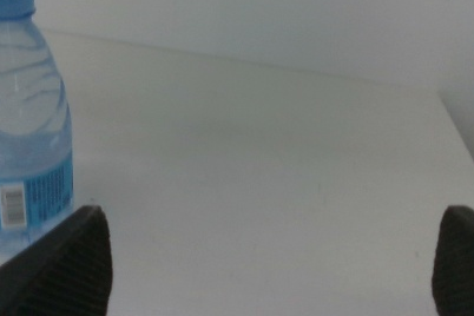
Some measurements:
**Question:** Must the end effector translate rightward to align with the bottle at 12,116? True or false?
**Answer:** false

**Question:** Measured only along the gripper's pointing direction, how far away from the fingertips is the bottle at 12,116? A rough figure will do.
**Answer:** around 17 centimetres

